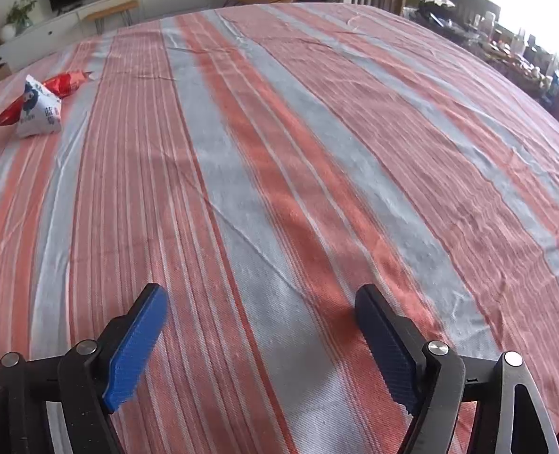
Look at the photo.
- Pixel 341,410 is less than 5 centimetres from camera, true? Return a boolean.
- false
- Judge whether pixel 413,242 lies more than 23 centimetres away from the camera. Return a boolean.
- false
- How far off is pixel 259,355 from whoever took this picture? A rough figure will do. Write numbers in words.
- eleven centimetres
- Estimate how far from the lens pixel 28,327 is. A rough figure will do. Write numbers in words.
- ten centimetres
- Is it pixel 194,52 or pixel 266,374 that's farther from the camera?
- pixel 194,52
- What's the straight distance from pixel 413,242 over to pixel 259,355? A rough figure will do. Write numbers in words.
- nine centimetres
- Find the depth of pixel 309,423. A rough figure will do. Write numbers in words.
- nine centimetres
